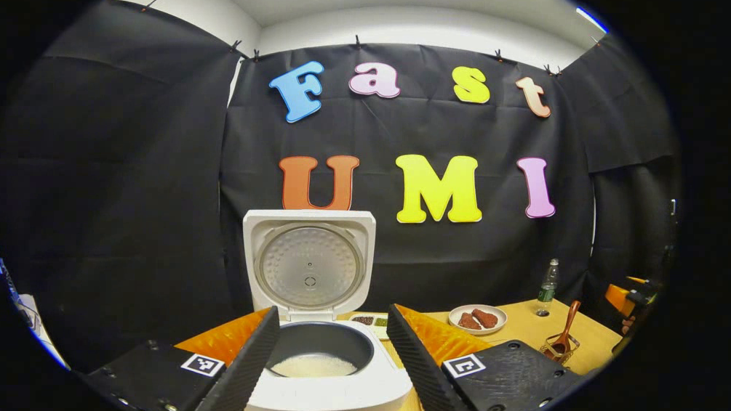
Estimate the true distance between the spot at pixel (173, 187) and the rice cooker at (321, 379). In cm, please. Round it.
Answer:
80 cm
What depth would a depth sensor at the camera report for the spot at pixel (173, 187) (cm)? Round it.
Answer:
60 cm
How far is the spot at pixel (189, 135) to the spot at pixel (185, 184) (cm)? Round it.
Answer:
22 cm
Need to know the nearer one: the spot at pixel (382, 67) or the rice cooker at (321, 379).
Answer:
The rice cooker at (321, 379)
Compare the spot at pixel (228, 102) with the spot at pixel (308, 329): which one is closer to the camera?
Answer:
The spot at pixel (308, 329)
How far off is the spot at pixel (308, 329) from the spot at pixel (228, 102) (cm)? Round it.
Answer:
107 cm
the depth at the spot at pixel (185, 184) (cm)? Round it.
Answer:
64 cm
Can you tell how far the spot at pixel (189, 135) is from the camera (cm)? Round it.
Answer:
65 cm
